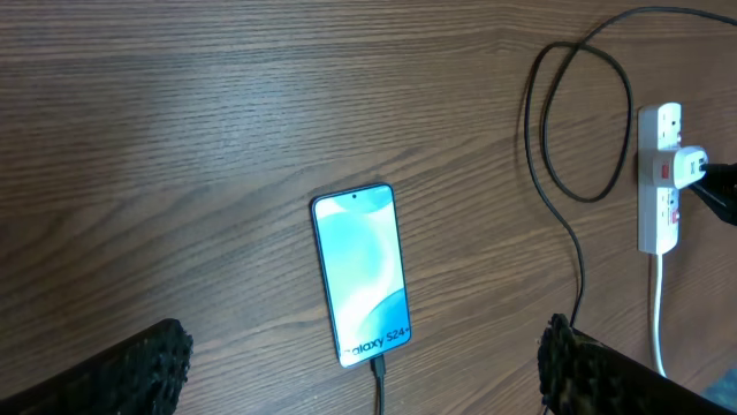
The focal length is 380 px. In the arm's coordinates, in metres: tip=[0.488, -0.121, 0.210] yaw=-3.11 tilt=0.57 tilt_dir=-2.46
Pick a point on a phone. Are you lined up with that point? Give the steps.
Phone: pixel (354, 213)
Where the gripper would land: (239, 221)
Gap right in the image: about 0.091 m
Gap up in the image: about 0.002 m
Image right, in the arm's axes = (cos(yaw), sin(yaw)) = (cos(-3.11), sin(-3.11)) = (-1.000, -0.032)
Image up, in the arm's axes = (-sin(yaw), cos(yaw)) = (0.032, -1.000)
Move = gap right * image right + gap up * image up = 0.091 * (-1.000, -0.032) + 0.002 * (0.032, -1.000) = (-0.091, -0.005) m
Target = tip + move = (0.488, -0.121) + (-0.091, -0.005) = (0.397, -0.126) m
Length of the move = sqrt((-0.091)^2 + (-0.005)^2) = 0.091 m
Lined up (within 0.02 m)? 0.091 >= 0.02, so no
